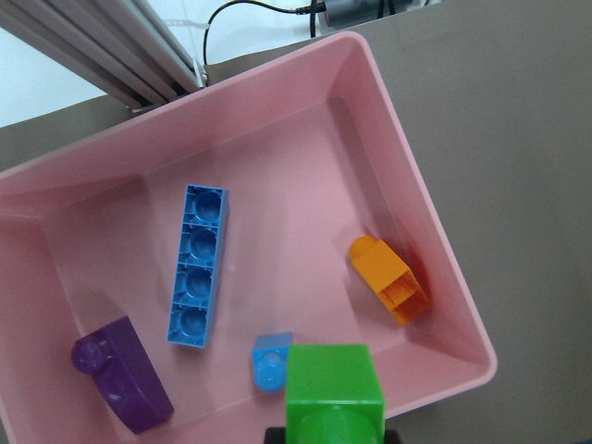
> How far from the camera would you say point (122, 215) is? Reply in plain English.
Maybe 0.389m.
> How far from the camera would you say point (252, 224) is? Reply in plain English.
Maybe 0.381m.
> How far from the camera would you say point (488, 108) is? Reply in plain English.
Maybe 0.371m.
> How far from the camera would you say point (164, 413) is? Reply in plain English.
Maybe 0.364m.
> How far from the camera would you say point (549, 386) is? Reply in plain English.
Maybe 0.364m.
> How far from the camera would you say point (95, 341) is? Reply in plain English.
Maybe 0.338m.
